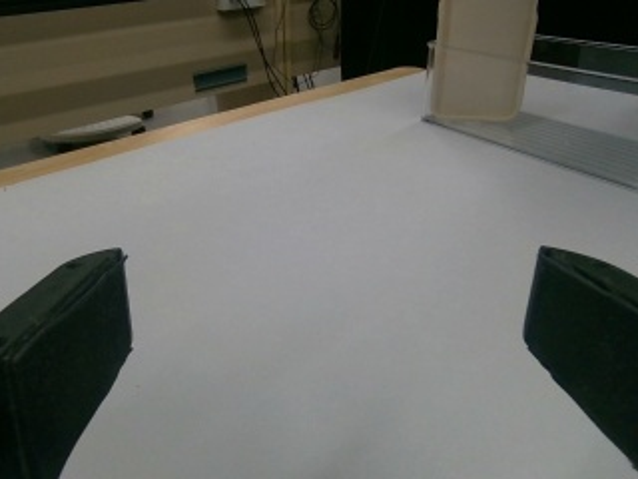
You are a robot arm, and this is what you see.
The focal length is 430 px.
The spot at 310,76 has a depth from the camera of 171.4 cm.
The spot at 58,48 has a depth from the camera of 114.4 cm.
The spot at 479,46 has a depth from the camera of 42.3 cm.
